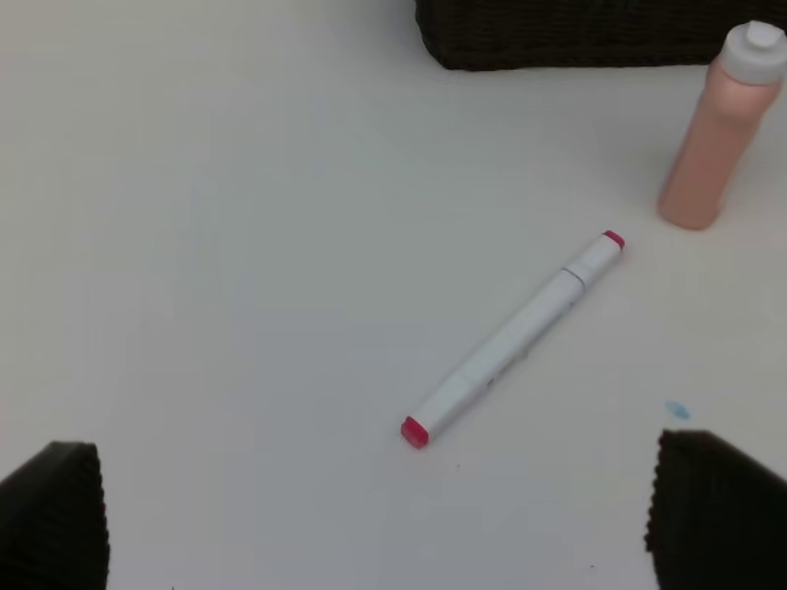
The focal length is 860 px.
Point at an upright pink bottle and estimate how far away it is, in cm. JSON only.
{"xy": [719, 137], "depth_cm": 42.0}
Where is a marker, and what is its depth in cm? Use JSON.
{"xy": [513, 339], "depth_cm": 42.0}
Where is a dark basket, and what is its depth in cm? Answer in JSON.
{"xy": [574, 7], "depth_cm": 48.7}
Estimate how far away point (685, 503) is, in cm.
11.2
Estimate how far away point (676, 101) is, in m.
0.522
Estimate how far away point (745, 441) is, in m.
0.397
